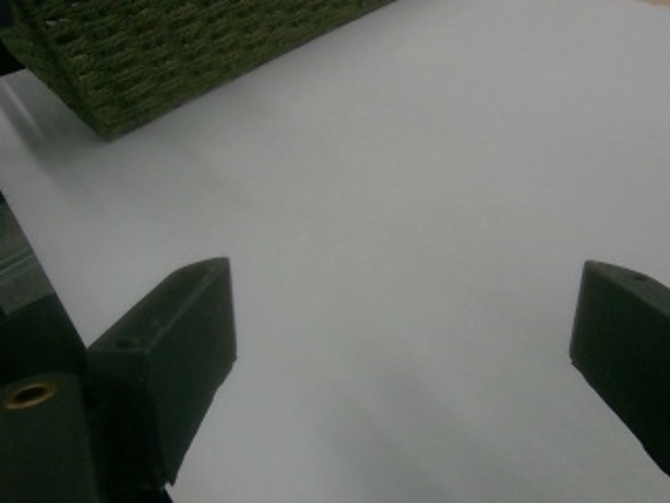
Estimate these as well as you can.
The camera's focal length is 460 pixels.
For the surface at [266, 455] versus the surface at [325, 68], the deeper object is the surface at [325, 68].
For the surface at [645, 359] versus the surface at [386, 177], the deeper object is the surface at [386, 177].
For the surface at [474, 175] versus the surface at [93, 93], the deeper object is the surface at [93, 93].
The depth of the surface at [419, 298] is 211 mm.
The distance of the surface at [93, 93] from the surface at [266, 455] is about 279 mm.
